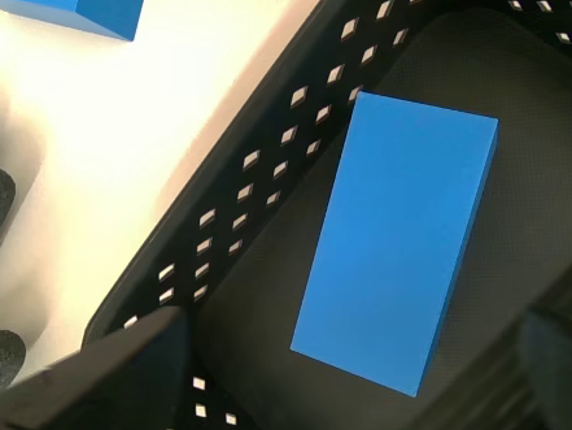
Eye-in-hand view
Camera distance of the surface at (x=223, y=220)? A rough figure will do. 18 centimetres
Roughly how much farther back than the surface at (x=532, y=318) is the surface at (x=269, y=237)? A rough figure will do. 11 centimetres
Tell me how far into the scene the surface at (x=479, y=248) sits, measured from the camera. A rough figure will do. 18 centimetres
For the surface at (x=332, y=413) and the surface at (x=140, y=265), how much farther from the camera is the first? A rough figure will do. 3 centimetres
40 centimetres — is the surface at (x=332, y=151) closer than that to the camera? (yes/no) yes
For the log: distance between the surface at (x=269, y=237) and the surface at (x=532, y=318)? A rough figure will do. 13 centimetres
